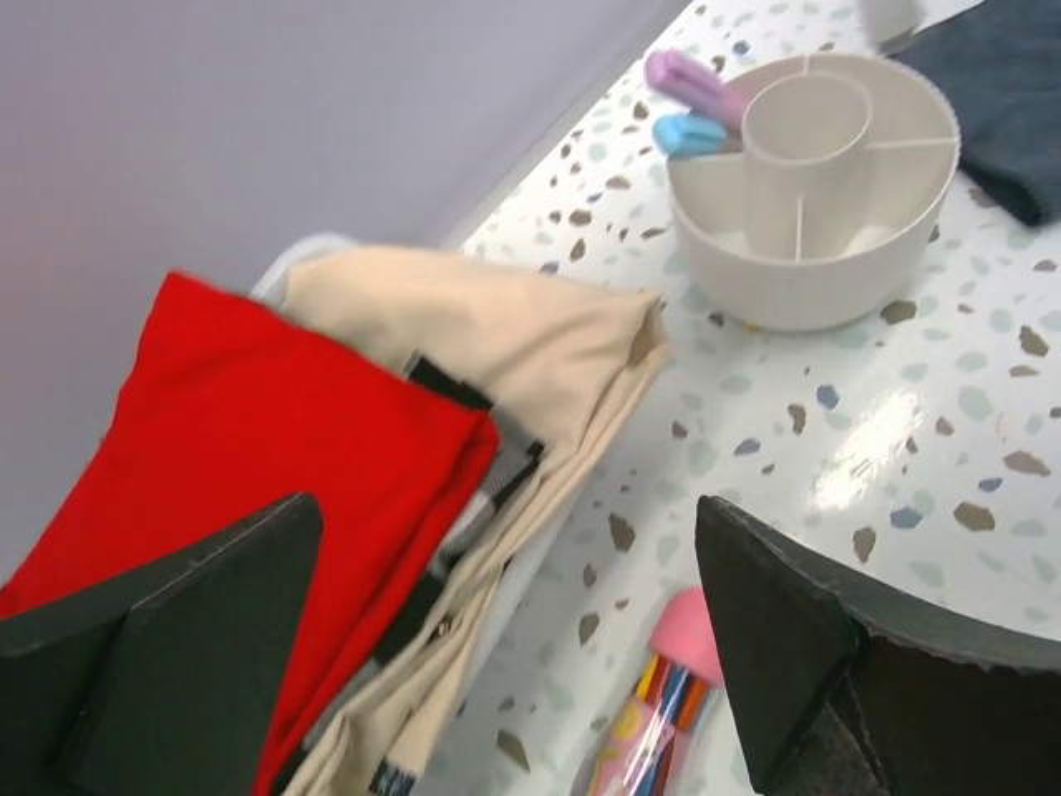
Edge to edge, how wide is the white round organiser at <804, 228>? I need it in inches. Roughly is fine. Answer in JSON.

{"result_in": 4}

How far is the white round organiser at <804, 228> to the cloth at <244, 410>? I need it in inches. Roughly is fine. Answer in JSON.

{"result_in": 12}

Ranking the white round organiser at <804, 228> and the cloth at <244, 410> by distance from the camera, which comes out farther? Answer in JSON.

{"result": "white round organiser"}

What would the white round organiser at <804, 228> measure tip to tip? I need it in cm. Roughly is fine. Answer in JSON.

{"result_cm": 16}

